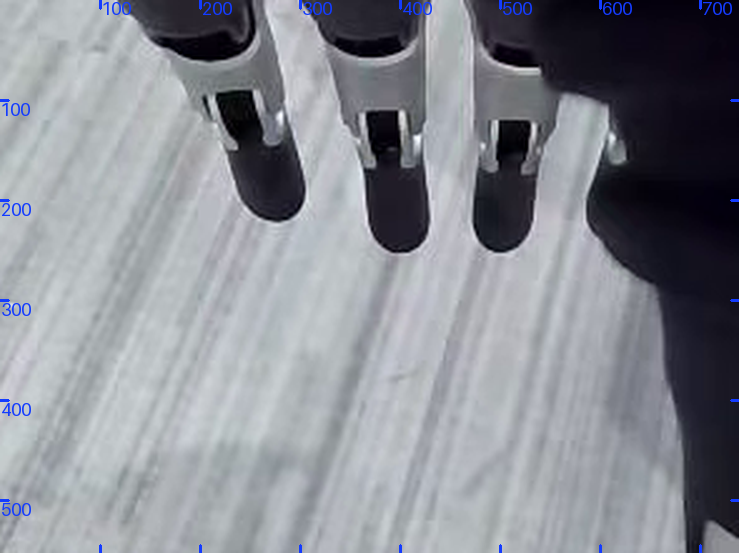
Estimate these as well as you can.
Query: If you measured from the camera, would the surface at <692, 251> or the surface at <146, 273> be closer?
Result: The surface at <692, 251>
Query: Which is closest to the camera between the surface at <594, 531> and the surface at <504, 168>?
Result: The surface at <504, 168>
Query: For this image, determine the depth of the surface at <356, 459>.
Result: 22.2 in
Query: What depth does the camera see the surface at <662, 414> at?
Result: 22.0 in
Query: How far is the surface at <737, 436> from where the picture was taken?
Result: 2.7 in
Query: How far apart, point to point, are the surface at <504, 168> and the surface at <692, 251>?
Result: 4.3 in
